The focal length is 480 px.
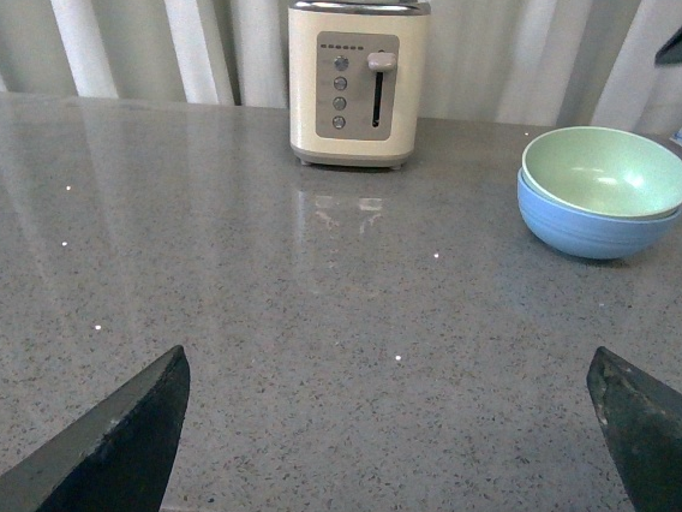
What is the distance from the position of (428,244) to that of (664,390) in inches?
14.28

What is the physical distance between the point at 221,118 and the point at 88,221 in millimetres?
345

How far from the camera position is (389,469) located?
0.24m

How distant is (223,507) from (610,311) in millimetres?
309

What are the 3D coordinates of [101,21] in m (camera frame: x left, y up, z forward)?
(0.376, 0.368, 0.749)

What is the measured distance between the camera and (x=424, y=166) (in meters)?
0.61

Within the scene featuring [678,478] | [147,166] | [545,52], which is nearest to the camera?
[678,478]

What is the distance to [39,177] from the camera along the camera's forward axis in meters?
0.54

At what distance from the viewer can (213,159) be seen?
607 mm

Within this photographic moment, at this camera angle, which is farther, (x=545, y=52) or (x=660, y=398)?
(x=545, y=52)

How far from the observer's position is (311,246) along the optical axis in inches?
17.04

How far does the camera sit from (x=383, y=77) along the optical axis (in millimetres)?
511

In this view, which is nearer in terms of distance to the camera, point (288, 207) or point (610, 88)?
point (288, 207)

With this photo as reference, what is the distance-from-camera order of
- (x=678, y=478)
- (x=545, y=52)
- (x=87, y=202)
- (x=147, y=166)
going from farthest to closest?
1. (x=545, y=52)
2. (x=147, y=166)
3. (x=87, y=202)
4. (x=678, y=478)

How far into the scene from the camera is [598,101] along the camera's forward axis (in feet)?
2.45

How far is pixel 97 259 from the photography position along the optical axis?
40.2 cm

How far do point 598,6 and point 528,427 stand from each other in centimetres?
67.3

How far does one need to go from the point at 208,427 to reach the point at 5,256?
26.9 cm

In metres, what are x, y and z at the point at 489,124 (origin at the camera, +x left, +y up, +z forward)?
(-0.240, 0.213, 0.778)

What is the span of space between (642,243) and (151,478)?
1.416 feet

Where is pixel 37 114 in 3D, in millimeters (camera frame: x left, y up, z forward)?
(465, 216, 731)

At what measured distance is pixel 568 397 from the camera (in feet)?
0.94

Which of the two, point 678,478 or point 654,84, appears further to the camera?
point 654,84
